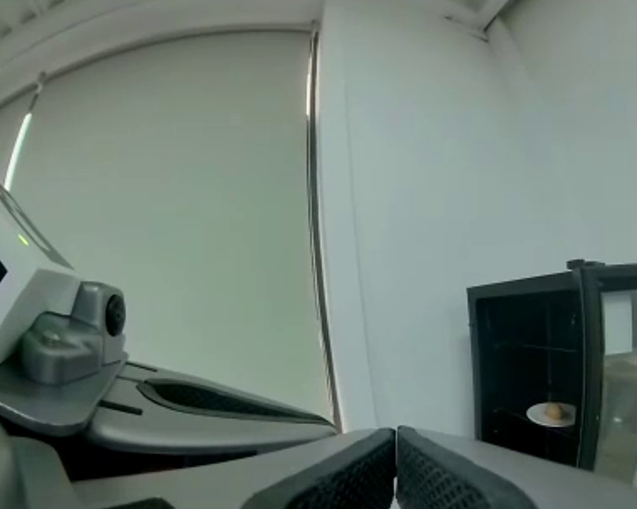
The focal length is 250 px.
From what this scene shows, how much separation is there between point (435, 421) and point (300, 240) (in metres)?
0.82

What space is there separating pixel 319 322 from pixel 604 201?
1.20 metres

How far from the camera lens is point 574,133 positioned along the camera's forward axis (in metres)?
0.70

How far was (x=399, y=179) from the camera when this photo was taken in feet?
2.87

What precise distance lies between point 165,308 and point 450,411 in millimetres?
1102

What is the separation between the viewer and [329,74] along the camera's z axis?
0.97 meters

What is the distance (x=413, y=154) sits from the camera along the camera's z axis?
35.45 inches

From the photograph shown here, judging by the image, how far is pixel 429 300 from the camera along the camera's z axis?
78.6 cm

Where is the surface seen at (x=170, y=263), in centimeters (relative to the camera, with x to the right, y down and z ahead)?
(-55.1, 2.0, 93.7)

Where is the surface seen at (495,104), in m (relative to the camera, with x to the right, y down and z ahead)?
(0.800, -0.789, 0.988)

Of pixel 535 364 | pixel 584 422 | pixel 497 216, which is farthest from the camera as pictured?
pixel 497 216

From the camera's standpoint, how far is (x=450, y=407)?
0.70 metres

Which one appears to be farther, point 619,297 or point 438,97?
point 438,97

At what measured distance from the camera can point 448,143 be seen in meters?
0.92

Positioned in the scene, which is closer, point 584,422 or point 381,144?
point 584,422

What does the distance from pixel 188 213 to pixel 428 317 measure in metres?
0.95

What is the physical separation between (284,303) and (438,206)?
0.66 m

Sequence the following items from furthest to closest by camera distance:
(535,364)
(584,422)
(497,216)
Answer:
1. (497,216)
2. (535,364)
3. (584,422)

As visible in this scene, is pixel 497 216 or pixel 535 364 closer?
pixel 535 364

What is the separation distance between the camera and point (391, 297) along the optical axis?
789 millimetres

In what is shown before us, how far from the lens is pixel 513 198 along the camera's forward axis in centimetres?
87.6

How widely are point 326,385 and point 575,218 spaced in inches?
49.44

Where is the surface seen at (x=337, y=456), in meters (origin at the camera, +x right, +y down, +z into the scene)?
(0.003, 0.063, 0.065)
